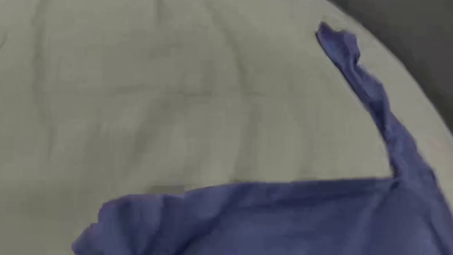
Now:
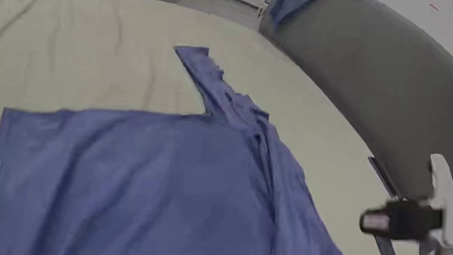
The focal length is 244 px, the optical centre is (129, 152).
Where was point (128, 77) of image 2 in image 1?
[197, 65]
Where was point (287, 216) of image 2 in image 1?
out of view
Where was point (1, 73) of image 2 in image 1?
out of view
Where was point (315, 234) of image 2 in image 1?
out of view
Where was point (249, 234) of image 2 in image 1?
out of view
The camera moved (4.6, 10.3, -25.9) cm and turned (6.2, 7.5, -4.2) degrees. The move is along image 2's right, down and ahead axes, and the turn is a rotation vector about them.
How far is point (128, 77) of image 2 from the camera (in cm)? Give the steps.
Match in image 1: (197, 65)
Lens distortion: too large to triangulate
Estimated depth: about 51.3 cm
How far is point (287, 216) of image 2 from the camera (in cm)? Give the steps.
Match in image 1: out of view, so can't triangulate
Estimated depth: about 33.5 cm
